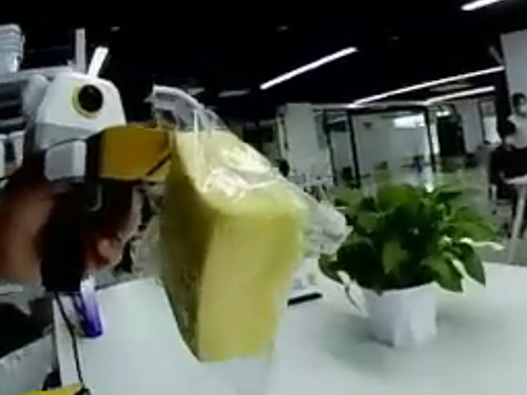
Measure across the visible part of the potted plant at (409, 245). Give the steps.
True size ≈ 25.3 cm
Edge pixels: (362, 287), (462, 200)
Apparent size = √((462 − 362)² + (287 − 200)²) = 133 px
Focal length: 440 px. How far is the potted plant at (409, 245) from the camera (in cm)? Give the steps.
Distance = focal length × true size / apparent size = 440 × 25.3 / 133 = 83.7 cm
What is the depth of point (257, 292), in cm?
16.3
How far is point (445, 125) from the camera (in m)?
5.430
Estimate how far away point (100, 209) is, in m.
0.271
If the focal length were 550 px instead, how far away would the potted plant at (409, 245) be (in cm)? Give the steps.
Distance = focal length × true size / apparent size = 550 × 25.3 / 133 = 104.6 cm
